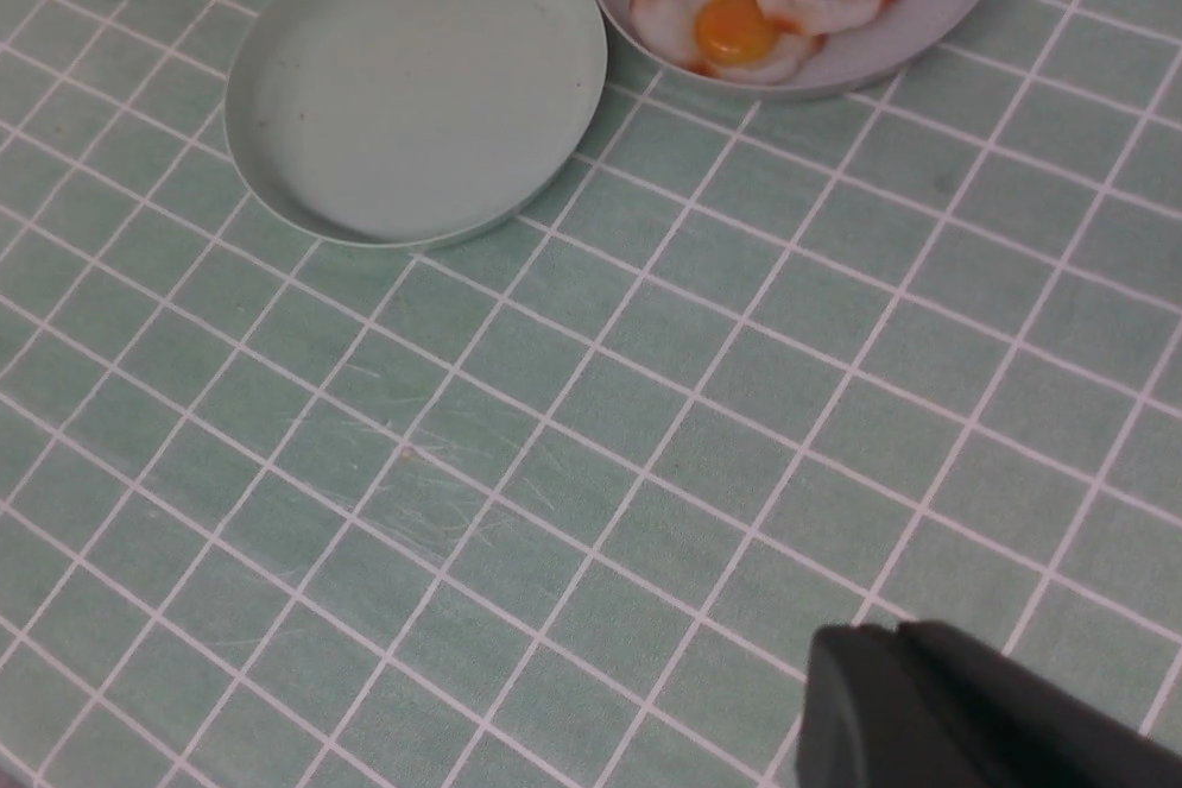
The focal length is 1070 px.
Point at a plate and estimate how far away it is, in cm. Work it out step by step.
Pixel: (409, 108)
Endpoints: (225, 124), (587, 124)
Apparent size = 587 − 225 = 362 px
Real size ≈ 17.9 cm
Depth = focal length × real size / apparent size = 1070 × 17.9 / 362 = 52.9 cm
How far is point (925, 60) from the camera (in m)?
0.484
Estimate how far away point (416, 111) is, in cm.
53.1
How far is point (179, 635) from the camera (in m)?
0.457
